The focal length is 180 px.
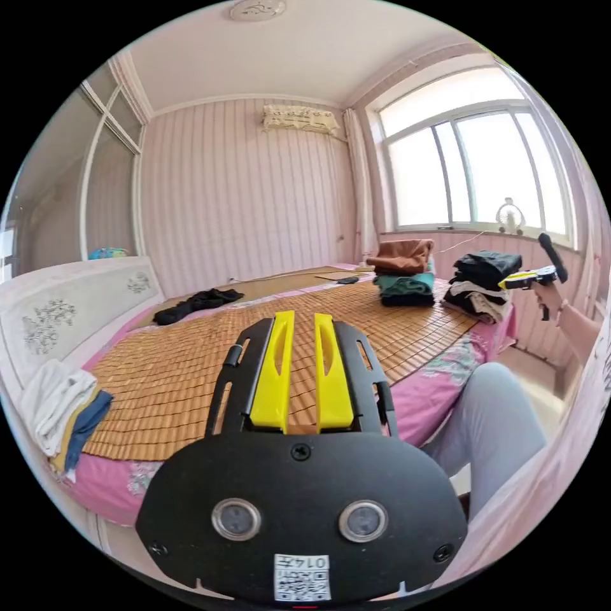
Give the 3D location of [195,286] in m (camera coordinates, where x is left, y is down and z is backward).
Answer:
(1.455, -0.330, -2.042)

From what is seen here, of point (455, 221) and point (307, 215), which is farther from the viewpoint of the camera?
point (307, 215)

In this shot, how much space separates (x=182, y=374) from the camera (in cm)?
47.5

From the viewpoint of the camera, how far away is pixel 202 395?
0.392 metres

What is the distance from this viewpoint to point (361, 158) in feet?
6.569

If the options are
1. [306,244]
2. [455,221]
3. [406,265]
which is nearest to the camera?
[406,265]

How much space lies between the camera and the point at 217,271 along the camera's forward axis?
2.108 m

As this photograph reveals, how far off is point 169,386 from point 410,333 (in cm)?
80.9

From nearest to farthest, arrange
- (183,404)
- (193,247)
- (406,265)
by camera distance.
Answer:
(183,404) → (406,265) → (193,247)

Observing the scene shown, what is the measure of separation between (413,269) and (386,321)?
29.9 centimetres

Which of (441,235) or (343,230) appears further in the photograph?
(343,230)

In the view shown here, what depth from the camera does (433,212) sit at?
5.476 feet

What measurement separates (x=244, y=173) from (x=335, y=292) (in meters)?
2.056

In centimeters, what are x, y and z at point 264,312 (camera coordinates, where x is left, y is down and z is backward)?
(23.9, -0.1, -97.8)

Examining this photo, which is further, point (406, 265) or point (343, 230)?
point (343, 230)

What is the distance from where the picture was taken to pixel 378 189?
210.2 centimetres

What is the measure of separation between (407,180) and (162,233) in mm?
3308

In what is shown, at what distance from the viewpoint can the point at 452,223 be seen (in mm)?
1458

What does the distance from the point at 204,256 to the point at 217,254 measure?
16.7 centimetres

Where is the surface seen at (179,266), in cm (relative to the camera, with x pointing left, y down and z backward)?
(162.5, -58.1, -188.5)

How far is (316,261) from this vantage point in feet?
8.282

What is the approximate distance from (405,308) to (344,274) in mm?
998

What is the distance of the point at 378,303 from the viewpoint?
89.4 cm
